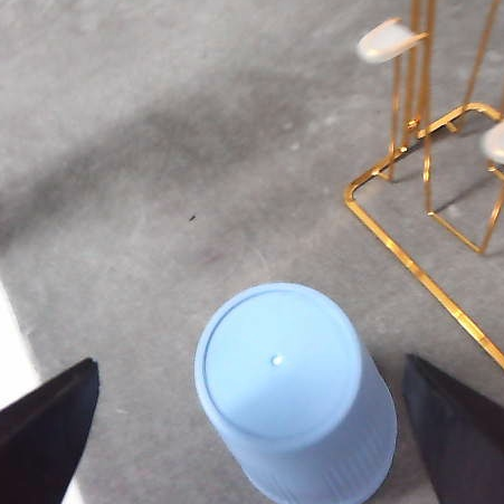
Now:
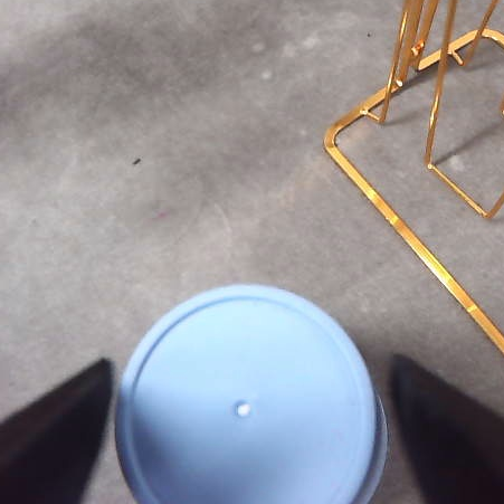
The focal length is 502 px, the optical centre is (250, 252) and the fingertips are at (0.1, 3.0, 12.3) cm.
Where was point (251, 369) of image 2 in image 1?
[284, 335]
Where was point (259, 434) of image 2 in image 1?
[287, 373]
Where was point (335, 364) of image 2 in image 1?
[334, 329]
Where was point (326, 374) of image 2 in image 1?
[328, 335]
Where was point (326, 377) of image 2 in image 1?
[328, 336]
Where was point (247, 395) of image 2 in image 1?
[278, 351]
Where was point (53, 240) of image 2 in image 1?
[126, 282]
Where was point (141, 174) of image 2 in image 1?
[196, 228]
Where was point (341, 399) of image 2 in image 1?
[339, 350]
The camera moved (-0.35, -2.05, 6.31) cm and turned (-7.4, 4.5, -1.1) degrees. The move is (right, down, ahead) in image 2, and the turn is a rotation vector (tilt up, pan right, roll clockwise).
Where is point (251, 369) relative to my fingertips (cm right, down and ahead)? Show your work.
Match in image 1: (284, 335)
Lens distortion: small
Without the rotation = (284, 335) rotated by (7.4, -4.5, 1.1) degrees = (243, 270)
Disparity in y = 270 - 369 = -99 px
Pixels from centre = 270 - 252 = 18 px
Depth = (focal length * move down - pixels from centre * move ahead) / disparity = (502 * (-2.05) - 18 * 6.31) / (-99) = (-1029.1 - 113.58) / (-99) = -1142.68 / (-99) = 11.5 cm
Right of the camera = (x - centre x) * depth / focal length = (251 - 250) * 11.5 / 502 = 0.0 cm
Down from the camera = (y - centre y) * depth / focal length = (369 - 252) * 11.5 / 502 = 2.7 cm
From the fingertips = (right, down, depth) - fingertips = (0.0, 2.7, 11.5) - (0.1, 3.0, 12.3) = (-0.1, -0.3, -0.8) cm
Would closing now pinch that exact spot? yes
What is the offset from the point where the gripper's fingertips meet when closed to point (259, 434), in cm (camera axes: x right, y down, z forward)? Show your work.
Match in image 1: (287, 373)
Lens distortion: small
Without the rotation = (287, 373) rotated by (7.4, -4.5, 1.1) degrees = (245, 306)
Disparity in y = 306 - 434 = -128 px
Pixels from centre = 306 - 252 = 54 px
Depth = (focal length * move down - pixels from centre * move ahead) / disparity = (502 * (-2.05) - 54 * 6.31) / (-128) = (-1029.1 - 340.74) / (-128) = -1369.84 / (-128) = 10.7 cm
Right of the camera = (x - centre x) * depth / focal length = (259 - 250) * 10.7 / 502 = 0.2 cm
Down from the camera = (y - centre y) * depth / focal length = (434 - 252) * 10.7 / 502 = 3.9 cm
From the fingertips = (right, down, depth) - fingertips = (0.2, 3.9, 10.7) - (0.1, 3.0, 12.3) = (0.1, 0.9, -1.6) cm
Would closing now pinch that exact spot? yes
